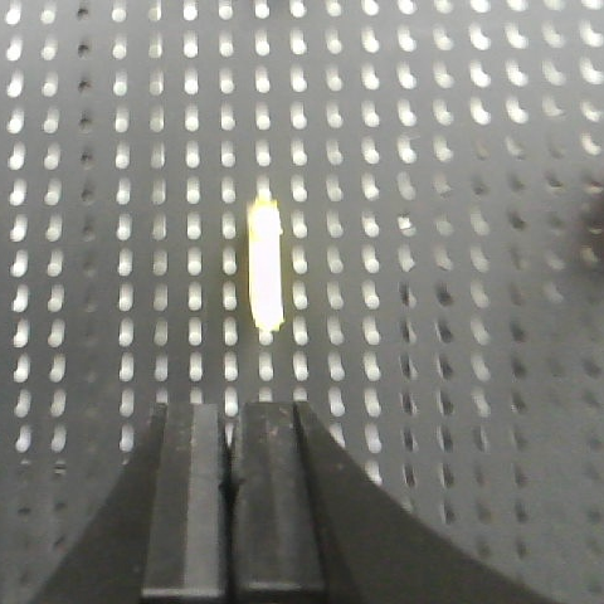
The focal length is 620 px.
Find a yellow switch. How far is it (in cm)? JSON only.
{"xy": [263, 213], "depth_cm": 27.0}
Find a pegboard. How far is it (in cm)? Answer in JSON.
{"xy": [57, 160], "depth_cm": 28.3}
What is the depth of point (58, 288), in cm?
28.3
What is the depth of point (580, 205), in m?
0.277
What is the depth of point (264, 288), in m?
0.258
